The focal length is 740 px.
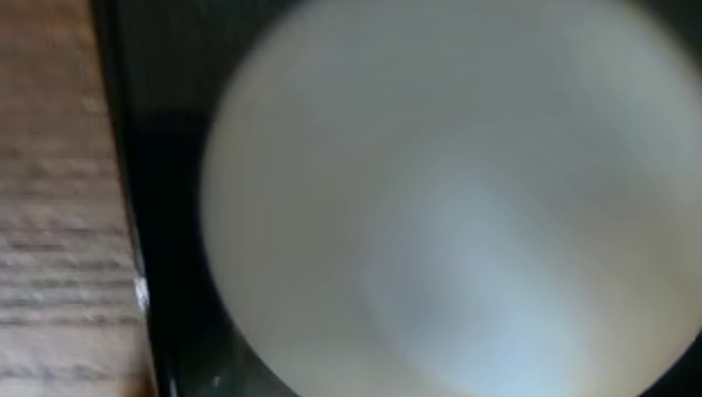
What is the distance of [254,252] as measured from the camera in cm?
8.2

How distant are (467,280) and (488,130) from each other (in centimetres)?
1.6

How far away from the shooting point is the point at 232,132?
0.079 meters

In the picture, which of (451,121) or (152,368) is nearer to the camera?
(451,121)

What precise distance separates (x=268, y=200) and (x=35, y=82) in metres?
0.028

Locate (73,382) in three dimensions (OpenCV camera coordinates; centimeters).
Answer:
(-3.5, 2.4, 9.9)

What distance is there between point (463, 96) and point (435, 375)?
3.2cm

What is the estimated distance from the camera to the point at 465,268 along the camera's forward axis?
77mm

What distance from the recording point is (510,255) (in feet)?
0.250

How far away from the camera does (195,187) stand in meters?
0.083

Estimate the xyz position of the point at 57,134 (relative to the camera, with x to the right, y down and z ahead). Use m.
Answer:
(-0.032, -0.007, 0.088)

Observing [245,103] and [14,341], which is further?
[14,341]

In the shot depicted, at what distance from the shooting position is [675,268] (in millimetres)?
75

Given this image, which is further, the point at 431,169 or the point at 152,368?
the point at 152,368

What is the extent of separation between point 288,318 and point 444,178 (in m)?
0.024

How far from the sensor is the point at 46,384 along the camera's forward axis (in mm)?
100

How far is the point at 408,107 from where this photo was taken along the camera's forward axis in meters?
0.073

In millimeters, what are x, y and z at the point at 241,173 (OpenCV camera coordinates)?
(-11, -2, 80)

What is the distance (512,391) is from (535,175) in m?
0.026

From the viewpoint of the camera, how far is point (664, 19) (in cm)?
6.8

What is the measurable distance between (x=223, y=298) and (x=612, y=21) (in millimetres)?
51
